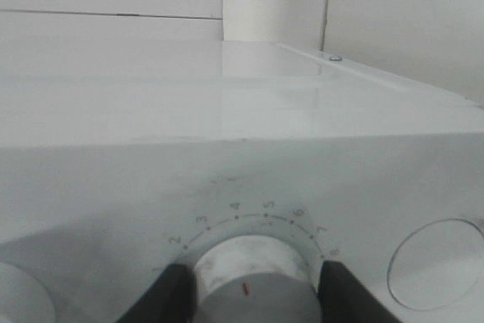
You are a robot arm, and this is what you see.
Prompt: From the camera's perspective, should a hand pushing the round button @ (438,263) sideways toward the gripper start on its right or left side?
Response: Right

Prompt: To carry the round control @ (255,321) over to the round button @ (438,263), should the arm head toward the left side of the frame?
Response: No

